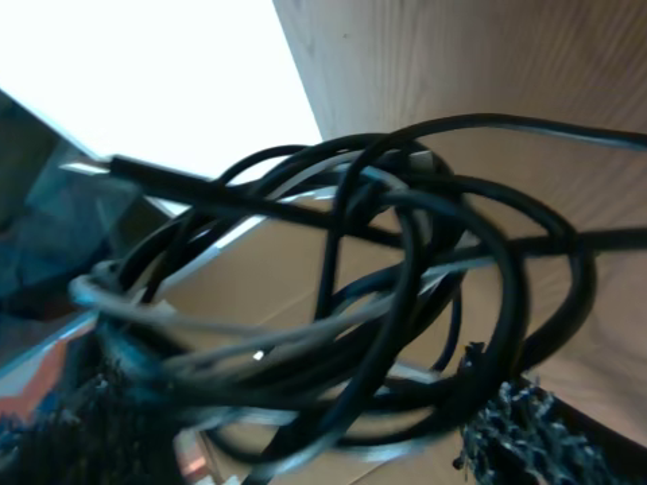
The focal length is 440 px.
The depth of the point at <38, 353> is 1.09 m.
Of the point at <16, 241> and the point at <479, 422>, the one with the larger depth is the point at <16, 241>.
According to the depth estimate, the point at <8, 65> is 0.48 m from the camera.
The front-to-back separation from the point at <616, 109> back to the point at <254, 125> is 0.60 m.
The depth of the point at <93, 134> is 0.63 m.
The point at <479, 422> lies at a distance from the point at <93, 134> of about 0.70 m.
